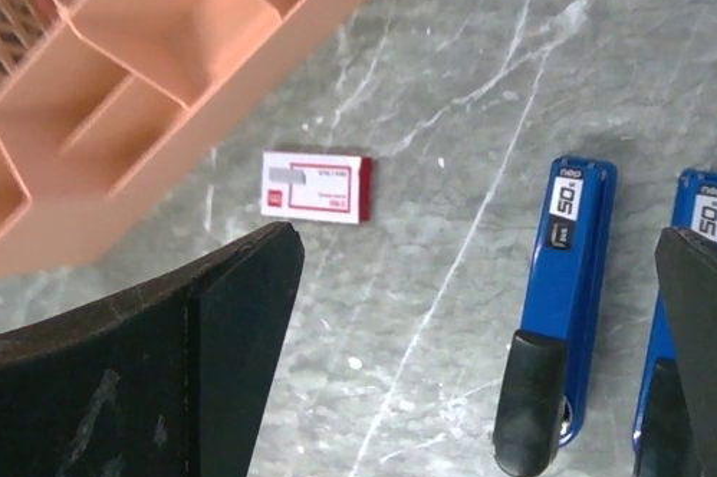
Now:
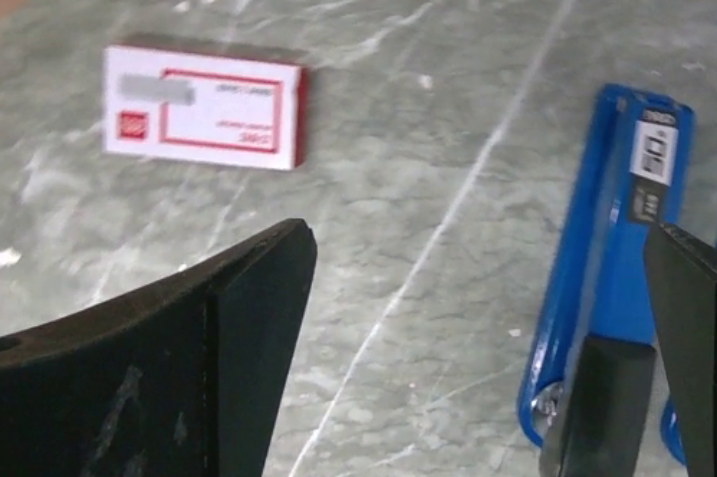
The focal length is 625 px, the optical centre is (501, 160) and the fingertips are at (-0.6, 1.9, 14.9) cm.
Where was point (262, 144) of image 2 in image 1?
[341, 207]
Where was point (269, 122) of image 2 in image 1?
[345, 193]
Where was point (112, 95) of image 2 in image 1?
[265, 180]
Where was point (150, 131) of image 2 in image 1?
[283, 201]
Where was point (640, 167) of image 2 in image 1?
[556, 209]
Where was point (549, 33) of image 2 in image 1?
[519, 123]
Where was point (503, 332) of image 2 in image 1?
[501, 346]
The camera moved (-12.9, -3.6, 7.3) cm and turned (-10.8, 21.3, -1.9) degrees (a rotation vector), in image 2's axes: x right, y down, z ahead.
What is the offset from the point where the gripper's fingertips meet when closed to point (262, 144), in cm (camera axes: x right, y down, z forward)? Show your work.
Match in image 1: (341, 207)
Lens distortion: small
With the camera's turn undone = (341, 207) rotated by (10.8, -21.3, 1.9) degrees = (51, 74)
Parallax in x = 51 - 262 = -211 px
Pixels from centre = 51 - 501 = -450 px
Depth = (focal length · move right - pixels from centre · move ahead) / parallax = (625 · (-12.9) - (-450) · 7.3) / (-211) = (-8062.5 - (-3285)) / (-211) = -4777.5 / (-211) = 22.6 cm
Right of the camera = (x - centre x) · depth / focal length = (262 - 501) · 22.6 / 625 = -8.6 cm
Down from the camera = (y - centre y) · depth / focal length = (144 - 160) · 22.6 / 625 = -0.6 cm
From the fingertips = (right, down, depth) - fingertips = (-8.6, -0.6, 22.6) - (-0.6, 1.9, 14.9) = (-8.0, -2.5, 7.7) cm
Is that point where the fingertips would close? no
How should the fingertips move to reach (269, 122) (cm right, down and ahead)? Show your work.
Match in image 1: (345, 193)
Lens distortion: small
With the camera's turn undone = (345, 193) rotated by (10.8, -21.3, 1.9) degrees = (55, 57)
Parallax in x = 55 - 269 = -214 px
Pixels from centre = 55 - 501 = -446 px
Depth = (focal length · move right - pixels from centre · move ahead) / parallax = (625 · (-12.9) - (-446) · 7.3) / (-214) = (-8062.5 - (-3255.8)) / (-214) = -4806.7 / (-214) = 22.5 cm
Right of the camera = (x - centre x) · depth / focal length = (269 - 501) · 22.5 / 625 = -8.4 cm
Down from the camera = (y - centre y) · depth / focal length = (122 - 160) · 22.5 / 625 = -1.4 cm
From the fingertips = (right, down, depth) - fingertips = (-8.4, -1.4, 22.5) - (-0.6, 1.9, 14.9) = (-7.8, -3.3, 7.6) cm
Is that point where the fingertips would close? no
